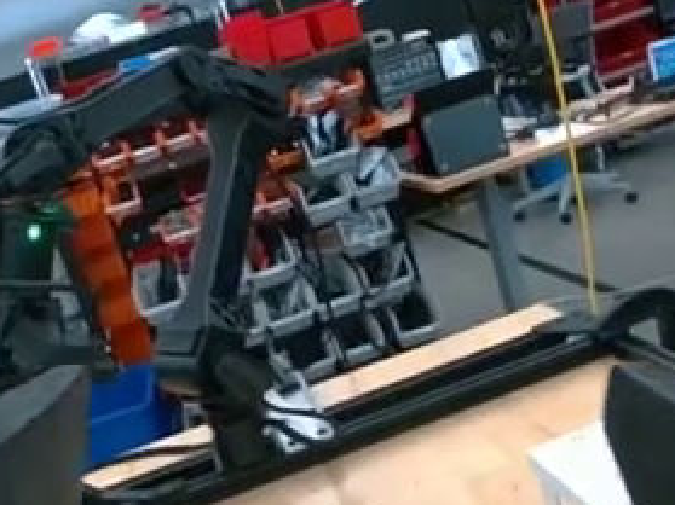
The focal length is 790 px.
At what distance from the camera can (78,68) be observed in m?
3.425

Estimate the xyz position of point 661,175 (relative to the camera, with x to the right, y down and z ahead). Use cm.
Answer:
(181.9, -43.8, 457.7)

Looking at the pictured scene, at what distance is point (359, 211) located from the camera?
237.8cm

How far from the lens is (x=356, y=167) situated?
7.866 feet

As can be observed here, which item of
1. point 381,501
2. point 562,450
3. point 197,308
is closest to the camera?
point 562,450

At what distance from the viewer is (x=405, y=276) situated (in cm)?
251.7

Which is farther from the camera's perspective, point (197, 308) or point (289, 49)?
point (289, 49)

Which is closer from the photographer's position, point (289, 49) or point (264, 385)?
point (264, 385)

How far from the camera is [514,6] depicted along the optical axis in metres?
5.088

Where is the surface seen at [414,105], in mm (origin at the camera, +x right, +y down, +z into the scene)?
(228, -451, 2416)

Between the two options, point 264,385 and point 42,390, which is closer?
point 42,390

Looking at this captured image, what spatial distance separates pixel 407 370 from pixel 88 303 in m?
2.035

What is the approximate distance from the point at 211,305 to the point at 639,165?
4605 mm

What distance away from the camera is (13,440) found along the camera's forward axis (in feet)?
0.257

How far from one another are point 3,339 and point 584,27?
415.2 cm

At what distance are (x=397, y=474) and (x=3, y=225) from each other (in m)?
0.386

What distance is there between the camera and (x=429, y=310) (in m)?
2.571

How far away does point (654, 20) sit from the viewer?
488.5 centimetres

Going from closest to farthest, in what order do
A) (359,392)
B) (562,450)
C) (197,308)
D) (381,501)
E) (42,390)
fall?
(42,390), (562,450), (381,501), (197,308), (359,392)

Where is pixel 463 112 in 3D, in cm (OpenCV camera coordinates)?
(37.7, -43.0, 243.3)

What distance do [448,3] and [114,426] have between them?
373.7cm

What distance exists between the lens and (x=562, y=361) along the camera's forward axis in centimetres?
78.0

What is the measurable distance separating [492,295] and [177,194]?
58.83 inches
